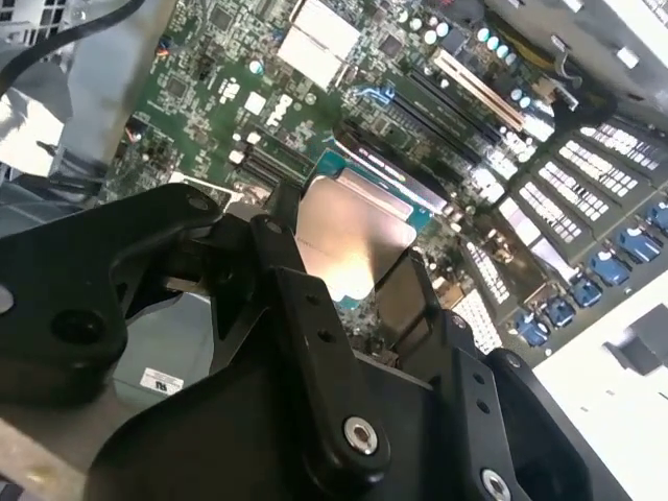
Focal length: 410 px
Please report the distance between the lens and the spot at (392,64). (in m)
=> About 0.296 m
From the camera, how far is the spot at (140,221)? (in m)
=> About 0.088 m
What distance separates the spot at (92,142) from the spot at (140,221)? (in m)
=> About 0.311 m
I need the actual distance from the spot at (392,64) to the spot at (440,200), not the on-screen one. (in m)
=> About 0.107 m
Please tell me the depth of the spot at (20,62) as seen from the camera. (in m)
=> About 0.232 m
